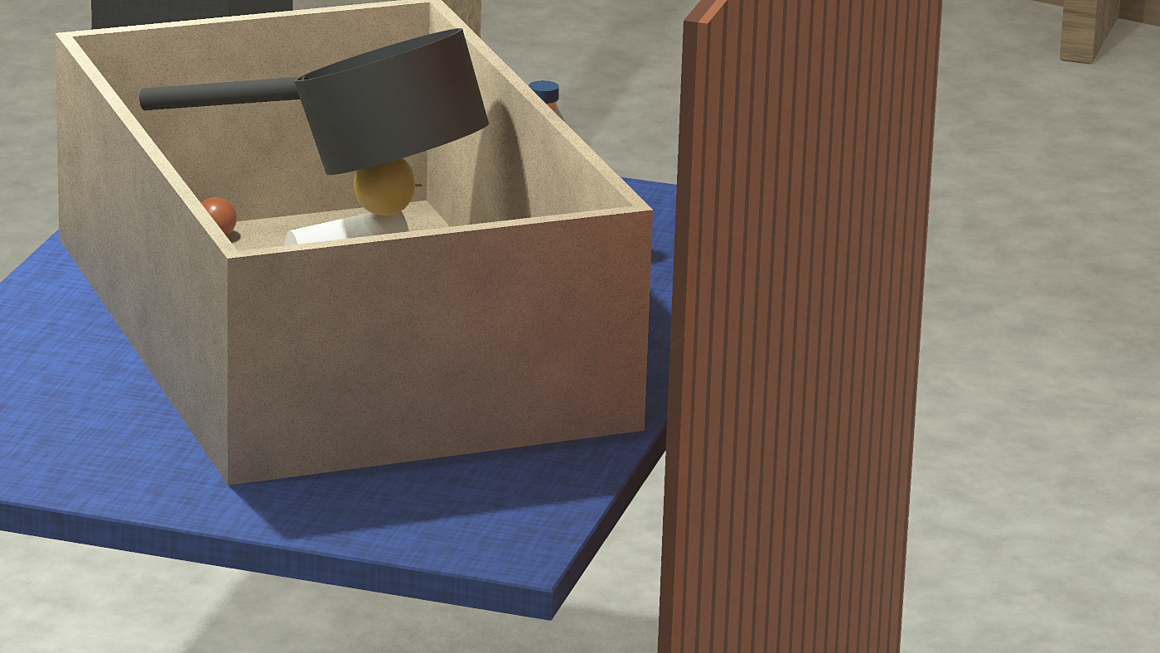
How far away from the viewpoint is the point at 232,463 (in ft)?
13.116

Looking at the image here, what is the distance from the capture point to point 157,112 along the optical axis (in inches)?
176.62

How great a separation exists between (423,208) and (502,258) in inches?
23.96

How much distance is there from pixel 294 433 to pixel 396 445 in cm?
9.9

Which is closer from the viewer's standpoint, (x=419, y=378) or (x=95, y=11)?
(x=419, y=378)

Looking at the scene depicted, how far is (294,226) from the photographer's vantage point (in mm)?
4557

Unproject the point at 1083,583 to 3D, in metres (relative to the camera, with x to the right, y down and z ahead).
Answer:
(0.612, 0.313, 5.446)

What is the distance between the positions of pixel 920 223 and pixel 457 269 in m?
0.765

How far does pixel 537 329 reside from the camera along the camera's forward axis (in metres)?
4.055

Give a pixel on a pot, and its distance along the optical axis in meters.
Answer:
[365,100], 4.239 meters

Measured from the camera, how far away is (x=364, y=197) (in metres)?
4.365

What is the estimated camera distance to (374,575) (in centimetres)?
387.9

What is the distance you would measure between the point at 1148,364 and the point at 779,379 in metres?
2.100

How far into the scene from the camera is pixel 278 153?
4.552 m

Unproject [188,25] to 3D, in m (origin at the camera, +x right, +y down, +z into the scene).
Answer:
(-0.390, -0.300, 4.462)

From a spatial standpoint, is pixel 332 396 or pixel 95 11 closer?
pixel 332 396

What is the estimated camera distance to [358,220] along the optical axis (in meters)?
4.387

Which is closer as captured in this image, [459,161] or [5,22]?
[459,161]
